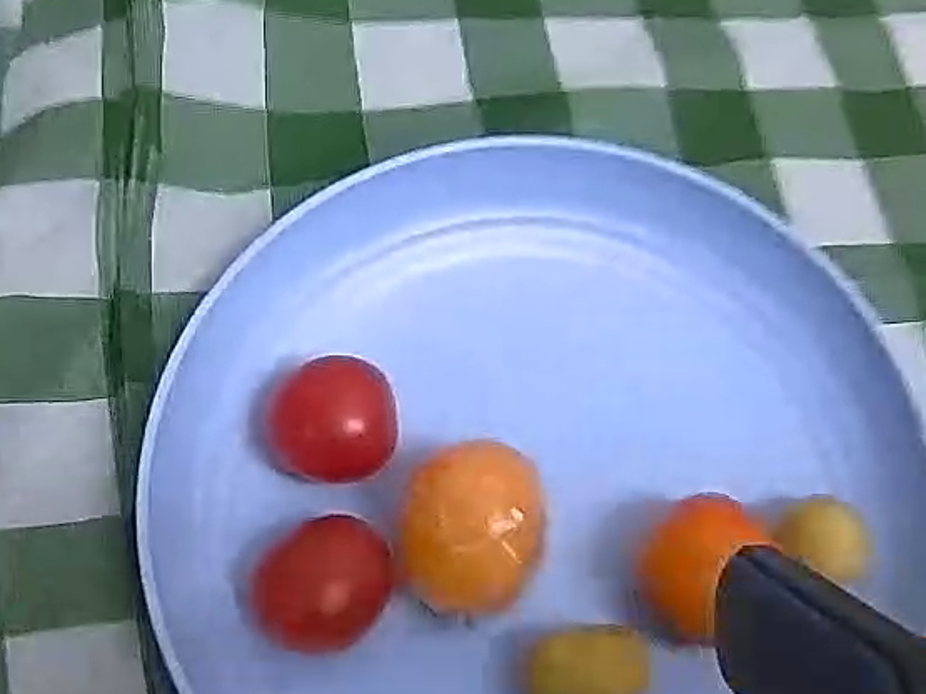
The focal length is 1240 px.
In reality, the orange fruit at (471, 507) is 3.3 cm wide.
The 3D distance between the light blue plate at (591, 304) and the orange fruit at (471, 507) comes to 7.6 cm.
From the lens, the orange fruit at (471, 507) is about 27.0 cm away.
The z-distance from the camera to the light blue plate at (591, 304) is 32.0 cm.
